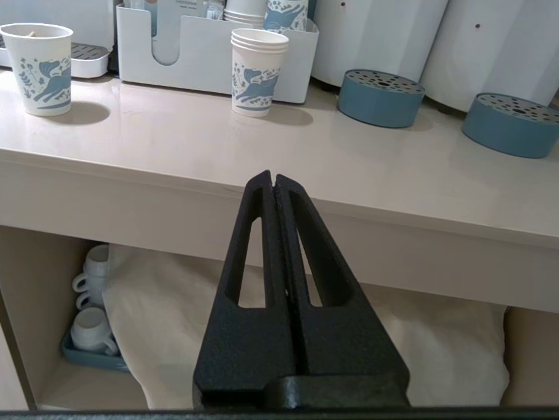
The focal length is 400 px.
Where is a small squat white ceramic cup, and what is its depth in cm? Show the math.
Pixel: (258, 44)
Edges: (248, 116), (261, 30)
Size in the image = √((261 − 248)² + (116 − 30)²) = 87 px
Actual size ≈ 11.0 cm
Distance = focal length × actual size / size in the image = 400 × 11.0 / 87 = 50.6 cm
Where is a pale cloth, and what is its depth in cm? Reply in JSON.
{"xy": [444, 330], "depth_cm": 65.4}
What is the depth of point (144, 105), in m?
0.529
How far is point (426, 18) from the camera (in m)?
0.603
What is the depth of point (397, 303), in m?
0.658
